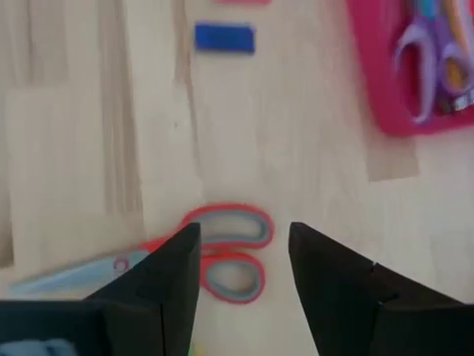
To drag the red scissors located at column 104, row 270 toward the centre of the photo, which way should it be pulled, right or left?
Options: right | left
right
If pixels are streamed from the bottom row upward, does the purple-handled scissors located at column 428, row 35 arrive before the red scissors located at column 104, row 270?
Options: no | yes
no
Zoomed in at the top of this image and scrolling down, which of the red scissors located at column 104, row 270 or the blue eraser comes into view first?
Options: the blue eraser | the red scissors
the blue eraser
Sweeping the blue eraser away from the red scissors located at column 104, row 270 means moving it which way in the image, right or left?
Options: right | left
right
Sliding the purple-handled scissors located at column 428, row 35 away from the blue eraser? Push it left or right, as the camera sees it?
Options: right | left
right
Placing a thin print of this photo face up on a lightbox and looking down, which side would the purple-handled scissors located at column 428, row 35 appear on: right or left?
Options: left | right
right
